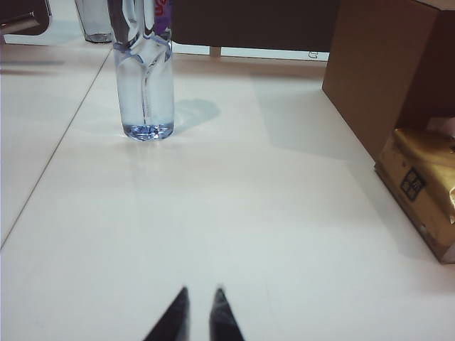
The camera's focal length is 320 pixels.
Input: How deep is the brown cardboard box seen at [389, 78] relative to the fingertips, in the gripper's pointing direction?
[1] 524 millimeters
[2] 177 millimeters
[3] 305 millimeters
Output: [3]
Input: How big is the sideways gap from the hand to the brown cardboard box seen at [389, 78], and which way?
[1] left: 180 millimeters
[2] right: 180 millimeters
Output: [2]
